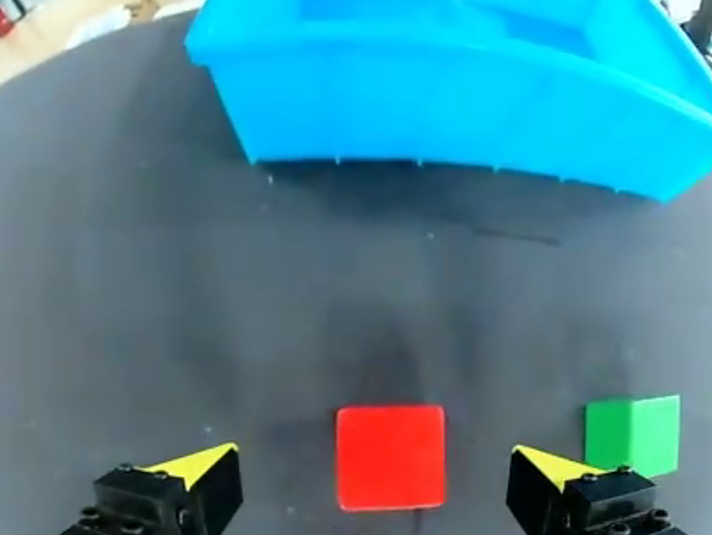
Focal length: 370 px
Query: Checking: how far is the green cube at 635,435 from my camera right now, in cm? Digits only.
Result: 9.0
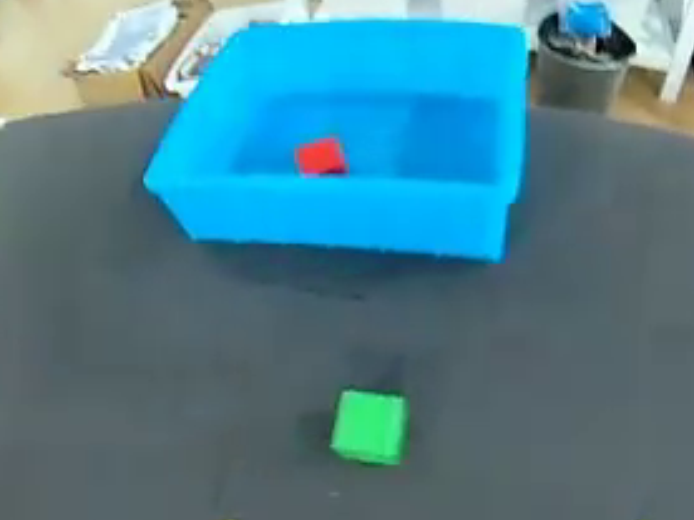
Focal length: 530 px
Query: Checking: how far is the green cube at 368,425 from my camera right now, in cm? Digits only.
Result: 24.9
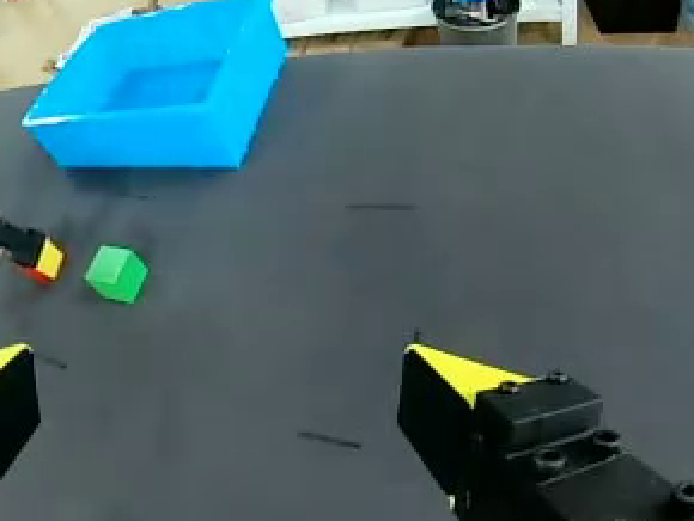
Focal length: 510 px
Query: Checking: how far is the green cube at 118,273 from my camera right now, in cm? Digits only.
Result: 33.2
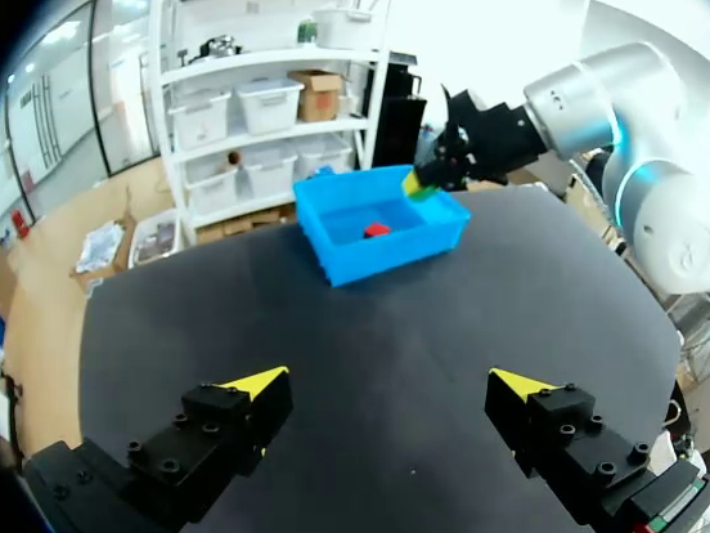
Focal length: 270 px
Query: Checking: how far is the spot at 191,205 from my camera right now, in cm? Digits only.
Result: 138.6
